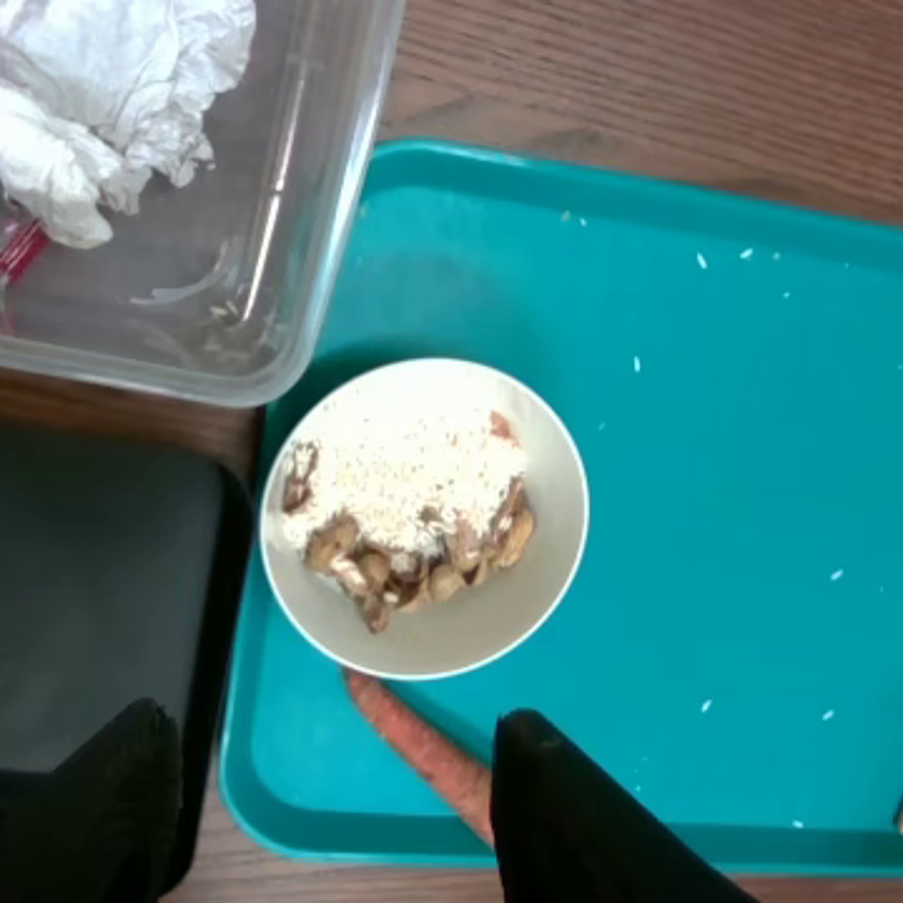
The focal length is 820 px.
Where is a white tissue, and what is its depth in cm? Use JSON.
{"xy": [116, 66], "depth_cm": 24.9}
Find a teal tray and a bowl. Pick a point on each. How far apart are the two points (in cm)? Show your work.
Teal tray: pixel (801, 367), depth: about 34.9 cm
Bowl: pixel (450, 638), depth: about 31.5 cm
Offset across the image: about 19.1 cm
Depth offset = 34.9 - 31.5 = 3.4 cm
Straight-line distance = sqrt(offset across the image^2 + depth offset^2) = sqrt(19.1^2 + 3.4^2) = 19.4 cm
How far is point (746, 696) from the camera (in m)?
0.384
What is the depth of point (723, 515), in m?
0.360
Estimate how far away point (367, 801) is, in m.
0.366
